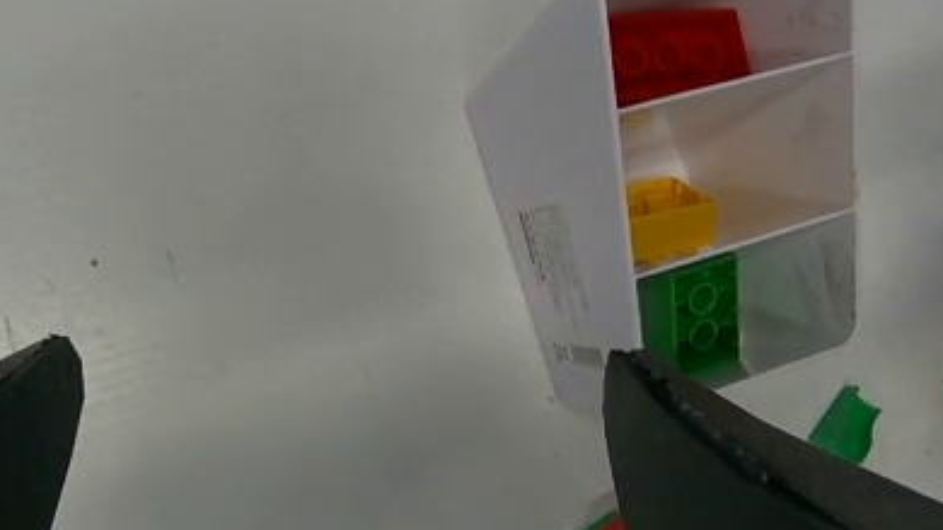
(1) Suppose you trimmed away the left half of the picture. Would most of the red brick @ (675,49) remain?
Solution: yes
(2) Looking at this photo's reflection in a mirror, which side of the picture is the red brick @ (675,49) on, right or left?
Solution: left
